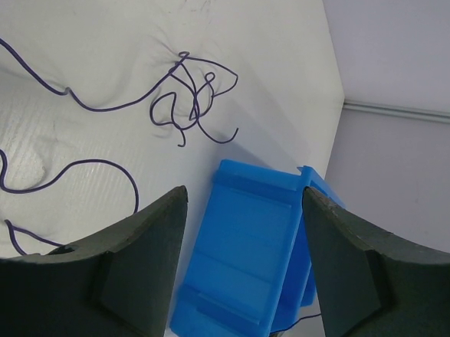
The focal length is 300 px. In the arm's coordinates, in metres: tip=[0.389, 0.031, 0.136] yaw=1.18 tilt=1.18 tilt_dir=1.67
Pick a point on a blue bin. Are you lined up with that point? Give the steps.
Blue bin: pixel (249, 281)
Spot straight below the gripper: (78, 151)
Gap right in the picture ≈ 0.092 m
Gap up in the picture ≈ -0.169 m
Picture right, in the arm's axes = (cos(yaw), sin(yaw)) = (cos(1.18), sin(1.18)) = (0.381, 0.925)
Picture up, in the arm's axes = (-sin(yaw), cos(yaw)) = (-0.925, 0.381)
Move = gap right × picture right + gap up × picture up = 0.092 × (0.381, 0.925) + (-0.169) × (-0.925, 0.381) = (0.191, 0.021) m
Goal = tip + move = (0.389, 0.031) + (0.191, 0.021) = (0.580, 0.052) m
Distance to move = √(0.191² + 0.021²) = 0.192 m
Lined up (within 0.02 m)? 0.192 ≥ 0.02, so no
